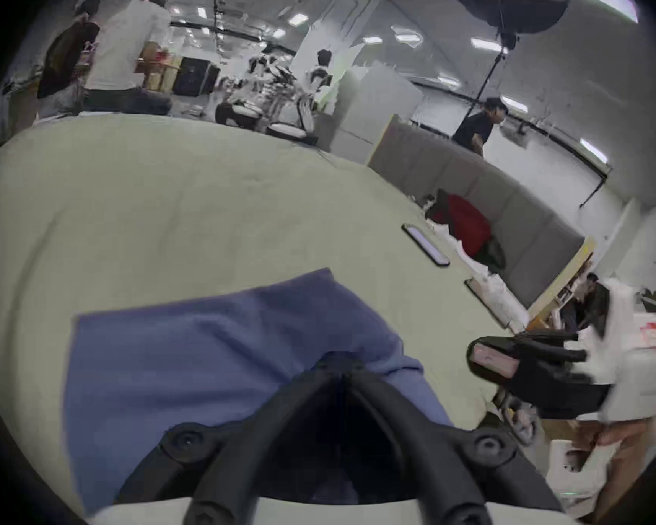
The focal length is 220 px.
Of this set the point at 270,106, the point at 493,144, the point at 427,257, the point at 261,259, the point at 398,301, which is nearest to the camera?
the point at 261,259

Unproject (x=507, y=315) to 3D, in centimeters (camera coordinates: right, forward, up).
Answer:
(46.9, 43.2, -14.1)

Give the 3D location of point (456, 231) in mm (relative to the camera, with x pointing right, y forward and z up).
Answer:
(444, 664, 107)

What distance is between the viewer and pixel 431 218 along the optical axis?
2.444ft

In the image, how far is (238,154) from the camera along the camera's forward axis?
502mm

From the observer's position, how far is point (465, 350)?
0.27 meters

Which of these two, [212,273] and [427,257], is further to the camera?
[427,257]

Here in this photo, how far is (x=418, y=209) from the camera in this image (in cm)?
82.7

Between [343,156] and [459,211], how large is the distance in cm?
277.0

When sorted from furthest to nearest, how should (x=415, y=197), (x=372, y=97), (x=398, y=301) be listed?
1. (x=372, y=97)
2. (x=415, y=197)
3. (x=398, y=301)

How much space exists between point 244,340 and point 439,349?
0.783 ft

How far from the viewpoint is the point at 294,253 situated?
28.0 centimetres

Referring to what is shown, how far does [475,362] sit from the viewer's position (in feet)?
0.44

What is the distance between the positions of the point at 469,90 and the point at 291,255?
8168mm

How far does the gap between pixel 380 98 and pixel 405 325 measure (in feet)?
10.96

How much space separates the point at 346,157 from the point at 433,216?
8.990 ft

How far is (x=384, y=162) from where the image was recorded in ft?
3.54

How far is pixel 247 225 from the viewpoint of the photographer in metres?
0.28

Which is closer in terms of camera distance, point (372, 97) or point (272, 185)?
point (272, 185)

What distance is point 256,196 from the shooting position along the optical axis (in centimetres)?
35.8

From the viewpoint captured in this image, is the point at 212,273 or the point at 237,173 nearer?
the point at 212,273

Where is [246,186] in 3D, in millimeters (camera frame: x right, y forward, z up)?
(-153, 373, 141)

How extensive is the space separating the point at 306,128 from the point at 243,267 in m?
3.01
